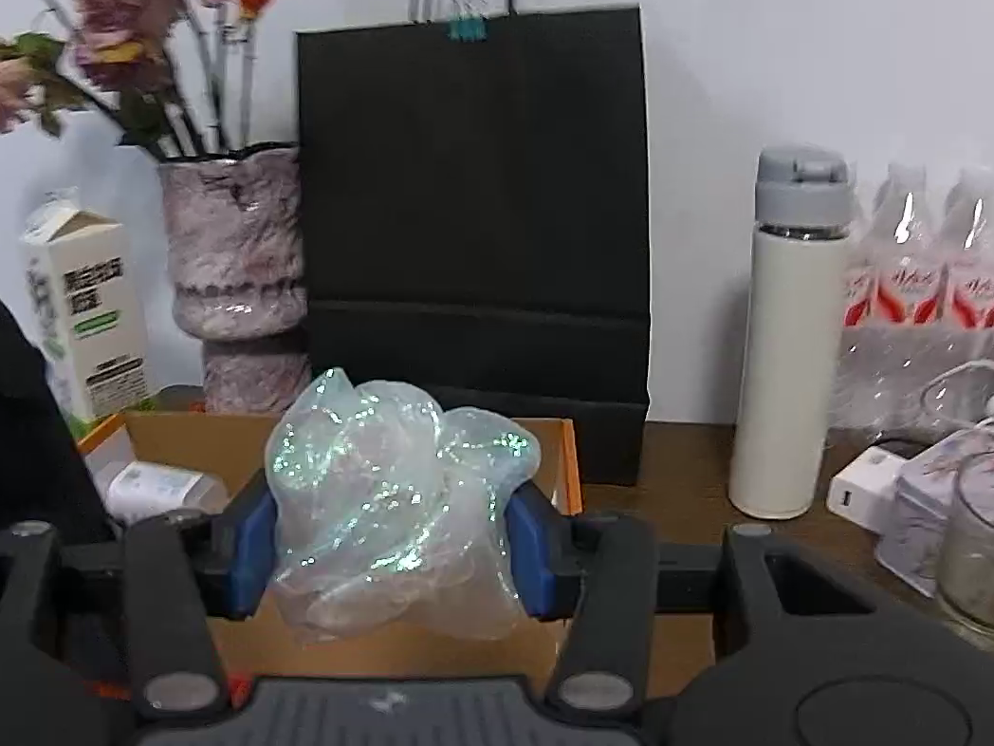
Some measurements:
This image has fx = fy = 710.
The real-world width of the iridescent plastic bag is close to forty-two millimetres.
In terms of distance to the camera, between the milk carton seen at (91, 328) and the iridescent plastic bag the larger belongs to the milk carton.
